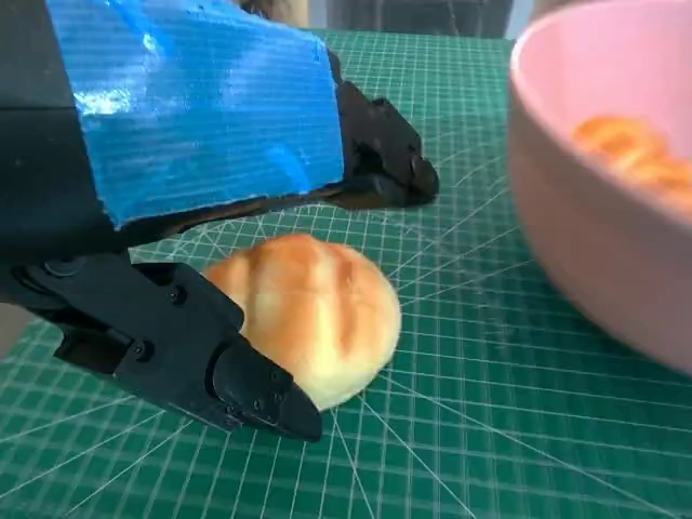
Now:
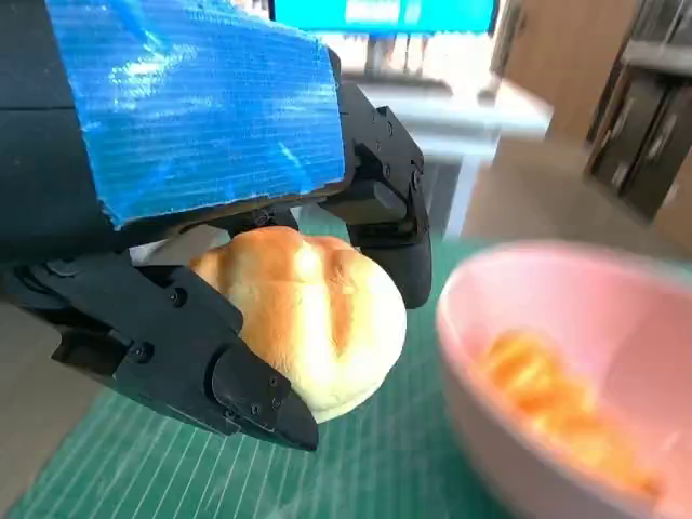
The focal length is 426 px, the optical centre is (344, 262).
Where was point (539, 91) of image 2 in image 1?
out of view
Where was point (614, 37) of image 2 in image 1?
out of view
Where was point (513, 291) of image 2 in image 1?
[610, 61]
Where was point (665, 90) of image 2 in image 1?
out of view
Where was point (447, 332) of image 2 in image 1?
[525, 87]
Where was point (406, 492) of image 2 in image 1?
[458, 312]
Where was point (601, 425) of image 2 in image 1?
out of view
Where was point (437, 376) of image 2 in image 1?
[496, 190]
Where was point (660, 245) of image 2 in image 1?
out of view
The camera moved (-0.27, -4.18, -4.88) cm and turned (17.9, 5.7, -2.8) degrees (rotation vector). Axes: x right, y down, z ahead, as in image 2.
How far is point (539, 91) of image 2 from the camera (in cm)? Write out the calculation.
In image 1: out of view, so can't triangulate
Depth ≈ 335.7 cm
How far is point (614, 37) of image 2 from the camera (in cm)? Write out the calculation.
In image 1: out of view, so can't triangulate
Depth ≈ 284.0 cm
